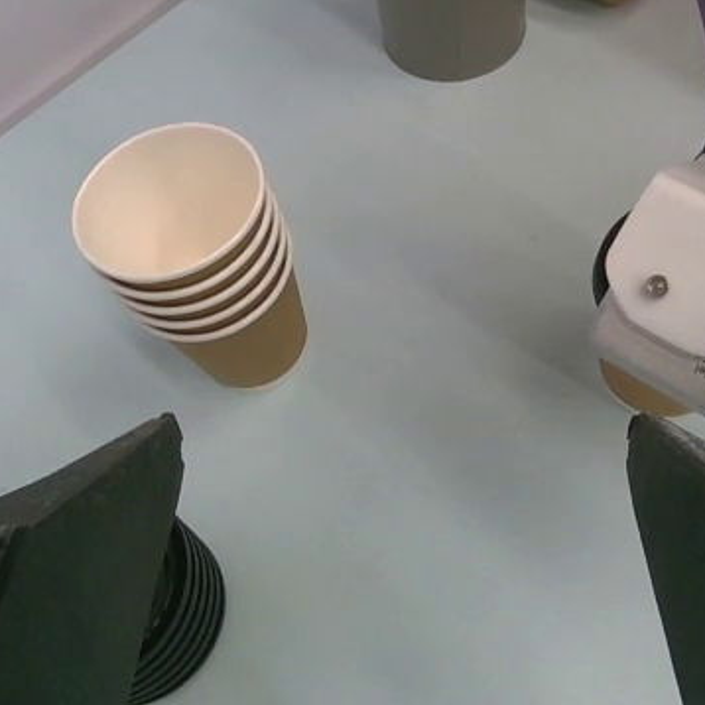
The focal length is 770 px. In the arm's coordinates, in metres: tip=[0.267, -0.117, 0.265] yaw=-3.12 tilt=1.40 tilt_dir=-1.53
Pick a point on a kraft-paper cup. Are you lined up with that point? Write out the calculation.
Kraft-paper cup: pixel (164, 213)
Where the gripper would land if lowered straight down: (478, 642)
Gap right in the image ≈ -0.141 m
Gap up in the image ≈ 0.192 m
Image right, in the arm's axes = (cos(yaw), sin(yaw)) = (cos(-3.12), sin(-3.12)) = (-1.000, -0.022)
Image up, in the arm's axes = (-sin(yaw), cos(yaw)) = (0.022, -1.000)
Move = gap right * image right + gap up * image up = -0.141 * (-1.000, -0.022) + 0.192 * (0.022, -1.000) = (0.145, -0.189) m
Goal = tip + move = (0.267, -0.117) + (0.145, -0.189) = (0.412, -0.306) m
Length of the move = sqrt(0.145^2 + (-0.189)^2) = 0.238 m
Lined up (within 0.02 m)? 0.238 >= 0.02, so no
